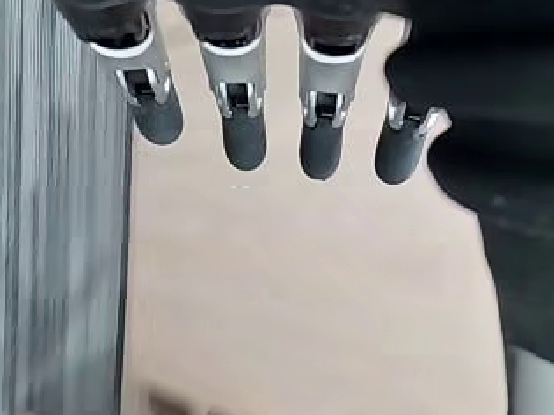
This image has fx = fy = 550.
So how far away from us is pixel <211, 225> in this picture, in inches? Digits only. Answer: 25.2
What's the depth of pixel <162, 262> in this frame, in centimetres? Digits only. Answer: 69.2
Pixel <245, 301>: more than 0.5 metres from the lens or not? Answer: Yes.
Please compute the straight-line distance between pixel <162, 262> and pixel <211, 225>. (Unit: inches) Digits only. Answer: 3.9
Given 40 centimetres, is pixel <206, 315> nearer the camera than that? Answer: No.
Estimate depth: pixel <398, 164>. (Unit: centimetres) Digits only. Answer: 17.0
